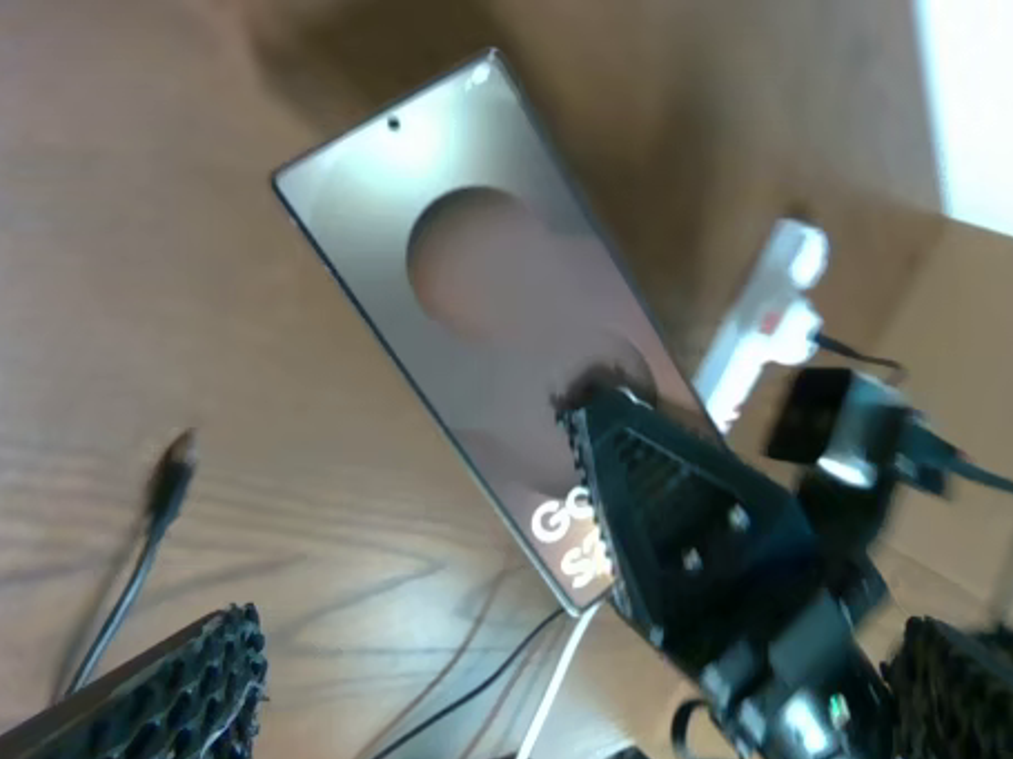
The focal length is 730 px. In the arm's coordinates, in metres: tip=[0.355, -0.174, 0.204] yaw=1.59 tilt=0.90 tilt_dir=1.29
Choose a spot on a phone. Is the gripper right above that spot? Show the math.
Phone: pixel (437, 208)
Where the gripper would land: (7, 203)
Offset right in the image ≈ 0.079 m
Offset up in the image ≈ -0.002 m
Image right, in the arm's axes = (cos(yaw), sin(yaw)) = (cos(1.59), sin(1.59)) = (-0.019, 1.000)
Image up, in the arm's axes = (-sin(yaw), cos(yaw)) = (-1.000, -0.019)
Move = offset right × image right + offset up × image up = 0.079 × (-0.019, 1.000) + (-0.002) × (-1.000, -0.019) = (0.000, 0.079) m
New position = tip + move = (0.355, -0.174) + (0.000, 0.079) = (0.355, -0.095) m
Distance to move = √(0.000² + 0.079²) = 0.079 m
Lined up (within 0.02 m)? 0.079 ≥ 0.02, so no
